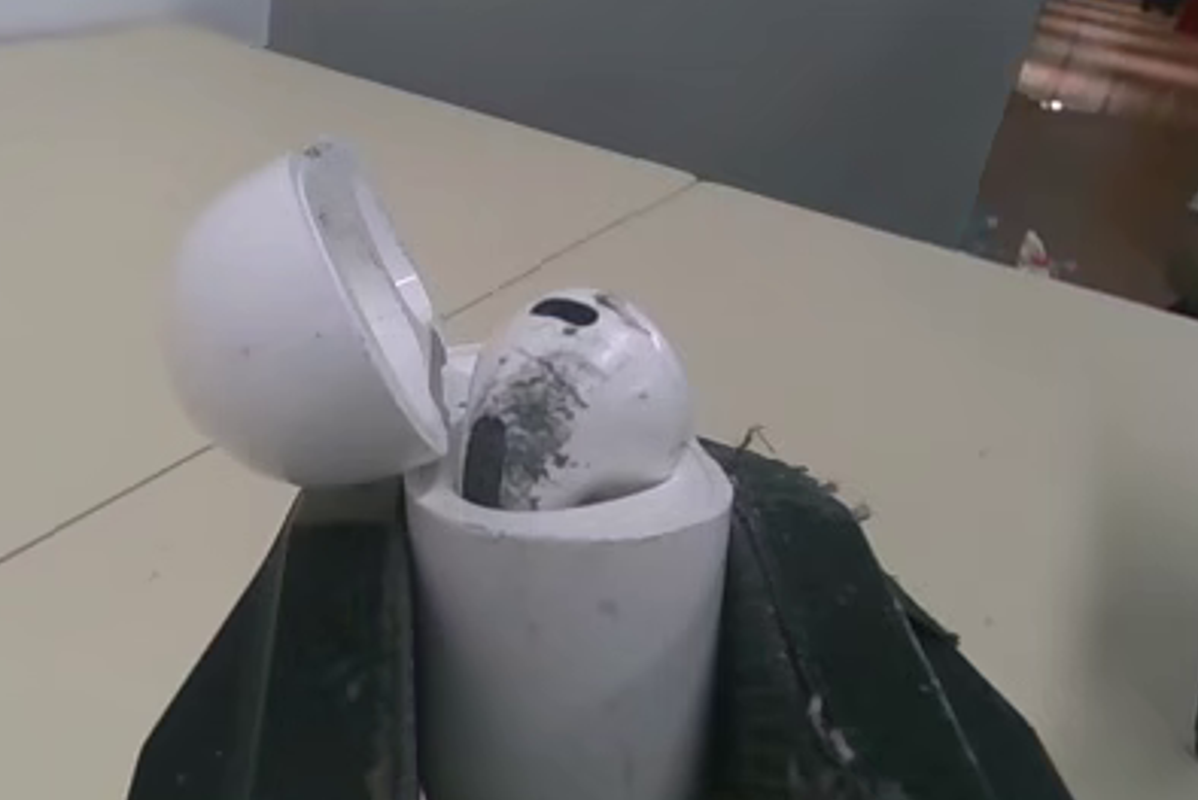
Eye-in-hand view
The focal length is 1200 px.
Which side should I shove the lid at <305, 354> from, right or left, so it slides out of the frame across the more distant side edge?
Left
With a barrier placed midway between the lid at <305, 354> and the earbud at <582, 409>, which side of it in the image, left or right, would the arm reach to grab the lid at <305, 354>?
Left
